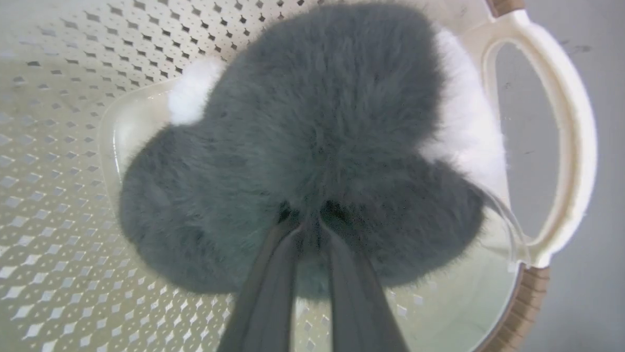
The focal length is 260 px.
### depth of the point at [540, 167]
about 27 centimeters

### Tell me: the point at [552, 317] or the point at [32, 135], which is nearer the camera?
the point at [32, 135]

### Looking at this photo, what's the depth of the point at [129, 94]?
about 21 centimeters

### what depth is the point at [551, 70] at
about 10 centimeters

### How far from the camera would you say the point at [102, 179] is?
about 21 centimeters

